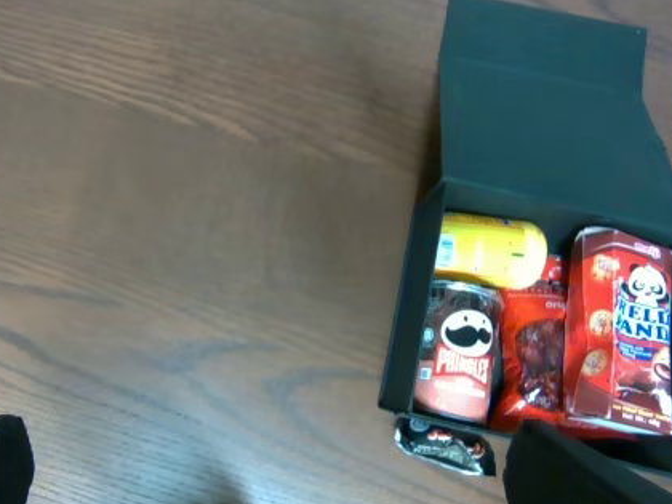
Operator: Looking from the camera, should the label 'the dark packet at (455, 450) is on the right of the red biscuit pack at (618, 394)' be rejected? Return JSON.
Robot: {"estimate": "yes"}
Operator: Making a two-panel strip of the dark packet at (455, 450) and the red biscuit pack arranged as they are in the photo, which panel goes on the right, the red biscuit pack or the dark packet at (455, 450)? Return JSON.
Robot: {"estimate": "the red biscuit pack"}
